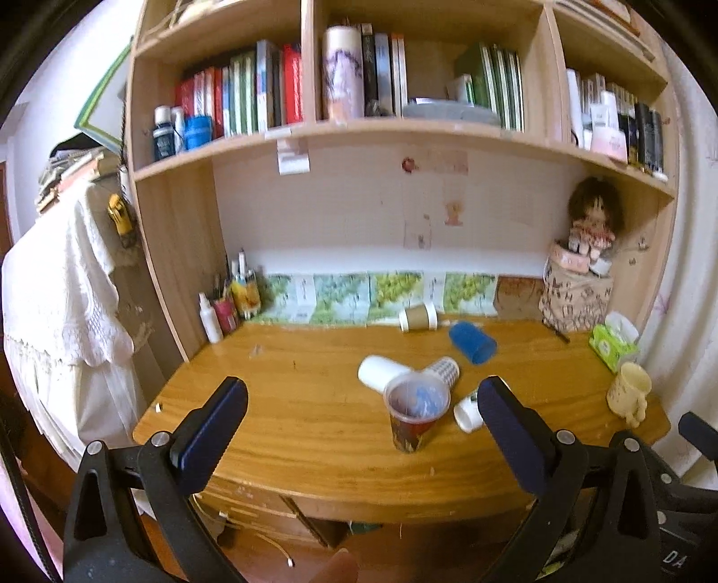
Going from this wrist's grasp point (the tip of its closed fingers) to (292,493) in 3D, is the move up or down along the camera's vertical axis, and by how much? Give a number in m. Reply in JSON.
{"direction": "down", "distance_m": 0.239}

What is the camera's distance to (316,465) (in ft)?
1.169

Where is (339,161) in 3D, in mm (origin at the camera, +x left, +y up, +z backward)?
(49, 332, -600)

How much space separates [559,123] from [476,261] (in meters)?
0.443

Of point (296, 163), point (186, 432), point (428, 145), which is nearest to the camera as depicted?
point (186, 432)

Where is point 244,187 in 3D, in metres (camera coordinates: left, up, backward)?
(0.306, 0.299, -0.646)

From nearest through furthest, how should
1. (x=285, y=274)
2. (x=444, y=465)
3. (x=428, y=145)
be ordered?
(x=444, y=465) < (x=428, y=145) < (x=285, y=274)

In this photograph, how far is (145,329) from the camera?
489 millimetres

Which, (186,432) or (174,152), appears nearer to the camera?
(186,432)

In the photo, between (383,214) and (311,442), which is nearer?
(311,442)

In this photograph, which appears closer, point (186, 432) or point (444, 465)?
point (186, 432)

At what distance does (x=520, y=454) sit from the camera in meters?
0.070

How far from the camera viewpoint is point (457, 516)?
1.133 feet

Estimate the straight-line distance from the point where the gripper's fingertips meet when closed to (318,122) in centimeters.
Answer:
33.8

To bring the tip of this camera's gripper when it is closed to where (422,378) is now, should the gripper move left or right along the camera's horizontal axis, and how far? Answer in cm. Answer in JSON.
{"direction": "right", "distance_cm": 8.9}

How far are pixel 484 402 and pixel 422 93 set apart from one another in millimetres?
662

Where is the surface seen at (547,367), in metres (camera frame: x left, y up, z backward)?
(-0.416, -0.148, -0.495)

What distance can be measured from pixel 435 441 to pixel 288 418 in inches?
9.77

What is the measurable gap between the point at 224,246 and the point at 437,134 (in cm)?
64.5

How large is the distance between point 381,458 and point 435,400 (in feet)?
0.395

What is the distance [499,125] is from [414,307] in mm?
436

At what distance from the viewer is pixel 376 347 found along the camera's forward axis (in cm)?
60.9

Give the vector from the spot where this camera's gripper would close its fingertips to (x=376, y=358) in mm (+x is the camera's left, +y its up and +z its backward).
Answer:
(-30, -71, -366)

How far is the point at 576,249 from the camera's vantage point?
553mm

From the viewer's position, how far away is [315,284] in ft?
2.495

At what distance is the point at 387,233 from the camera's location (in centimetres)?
67.6

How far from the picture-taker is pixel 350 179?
62.0 centimetres
